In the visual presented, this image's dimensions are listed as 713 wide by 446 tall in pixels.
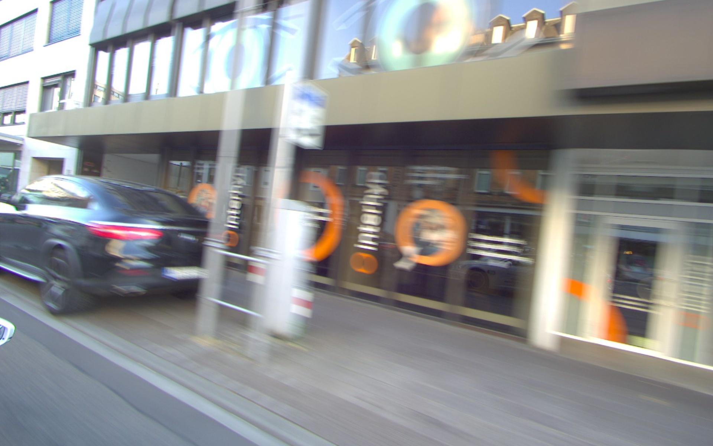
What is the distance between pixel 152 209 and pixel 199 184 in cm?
766

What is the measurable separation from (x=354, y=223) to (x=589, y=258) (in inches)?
176

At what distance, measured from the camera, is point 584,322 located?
21.6 feet

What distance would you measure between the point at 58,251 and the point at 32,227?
2.49 ft

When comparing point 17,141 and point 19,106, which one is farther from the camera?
point 19,106

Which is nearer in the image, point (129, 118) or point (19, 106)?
point (129, 118)

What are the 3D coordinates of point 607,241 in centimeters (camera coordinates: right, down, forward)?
(439, 14, 644)

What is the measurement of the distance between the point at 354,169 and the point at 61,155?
13366 mm

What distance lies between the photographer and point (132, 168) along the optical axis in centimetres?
1494

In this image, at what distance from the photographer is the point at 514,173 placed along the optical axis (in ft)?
19.6

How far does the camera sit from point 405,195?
22.4 ft

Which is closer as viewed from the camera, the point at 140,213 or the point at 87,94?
the point at 140,213

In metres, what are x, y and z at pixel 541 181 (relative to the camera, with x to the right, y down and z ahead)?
(3.16, -0.86, 6.31)

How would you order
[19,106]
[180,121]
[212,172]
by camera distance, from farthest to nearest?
1. [19,106]
2. [212,172]
3. [180,121]

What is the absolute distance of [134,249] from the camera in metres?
4.27

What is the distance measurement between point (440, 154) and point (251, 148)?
4755mm

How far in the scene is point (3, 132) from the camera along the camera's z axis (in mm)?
17467

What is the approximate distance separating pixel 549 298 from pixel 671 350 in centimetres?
238

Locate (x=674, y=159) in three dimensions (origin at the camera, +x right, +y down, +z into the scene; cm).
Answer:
(459, -103, 531)

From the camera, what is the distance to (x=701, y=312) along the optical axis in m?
5.80

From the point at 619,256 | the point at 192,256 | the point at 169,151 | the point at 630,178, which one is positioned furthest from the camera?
the point at 619,256

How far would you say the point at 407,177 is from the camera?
6796mm

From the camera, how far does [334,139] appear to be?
22.5 feet
